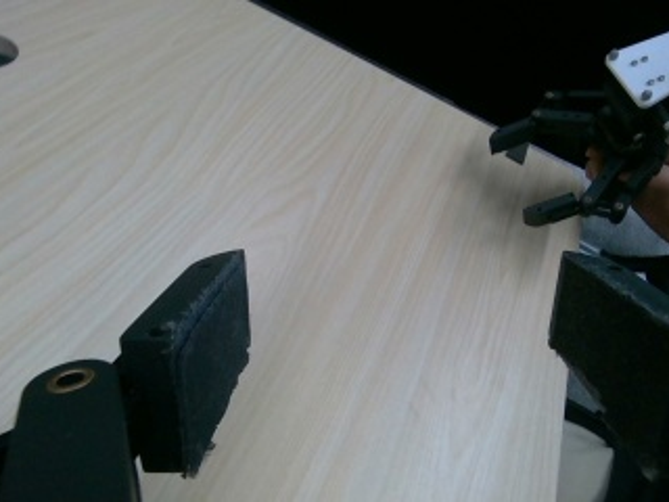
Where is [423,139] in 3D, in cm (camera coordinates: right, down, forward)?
(9.0, -11.4, 45.6)

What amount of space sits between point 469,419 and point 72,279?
0.260 metres

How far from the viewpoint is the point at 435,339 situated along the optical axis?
31.7 cm

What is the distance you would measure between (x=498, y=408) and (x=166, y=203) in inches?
10.63

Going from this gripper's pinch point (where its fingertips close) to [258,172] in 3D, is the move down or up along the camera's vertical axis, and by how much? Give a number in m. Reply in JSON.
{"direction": "up", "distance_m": 0.071}

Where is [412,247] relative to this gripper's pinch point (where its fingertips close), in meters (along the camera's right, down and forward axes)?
(0.047, -0.010, 0.251)

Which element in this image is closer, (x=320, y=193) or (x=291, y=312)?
(x=291, y=312)

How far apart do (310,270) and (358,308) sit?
0.143 feet

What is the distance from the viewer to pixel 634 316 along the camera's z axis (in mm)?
72

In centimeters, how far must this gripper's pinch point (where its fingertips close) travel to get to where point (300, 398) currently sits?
18.0

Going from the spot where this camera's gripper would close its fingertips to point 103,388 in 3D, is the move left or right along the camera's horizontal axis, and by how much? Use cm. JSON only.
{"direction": "left", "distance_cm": 4.8}

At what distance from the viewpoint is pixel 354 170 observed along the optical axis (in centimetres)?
40.3

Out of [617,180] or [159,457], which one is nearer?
[159,457]

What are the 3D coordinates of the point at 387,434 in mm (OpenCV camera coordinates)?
(32, 109, 269)

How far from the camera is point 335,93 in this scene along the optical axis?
18.39 inches

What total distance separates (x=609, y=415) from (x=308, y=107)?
408 mm

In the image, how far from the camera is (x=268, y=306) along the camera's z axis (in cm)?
30.1

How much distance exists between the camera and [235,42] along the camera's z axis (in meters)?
0.476

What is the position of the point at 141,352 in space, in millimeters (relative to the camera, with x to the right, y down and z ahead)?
(-28, 15, 68)

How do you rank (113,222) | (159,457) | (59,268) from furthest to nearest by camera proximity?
(113,222), (59,268), (159,457)

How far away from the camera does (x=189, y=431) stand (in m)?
0.071

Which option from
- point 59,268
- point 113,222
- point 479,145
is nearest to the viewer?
point 59,268

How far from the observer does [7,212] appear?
0.296 metres

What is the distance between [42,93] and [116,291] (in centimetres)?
19.4

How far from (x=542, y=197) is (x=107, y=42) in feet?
1.439

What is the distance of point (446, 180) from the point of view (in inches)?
16.76

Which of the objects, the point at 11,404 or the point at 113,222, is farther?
the point at 113,222
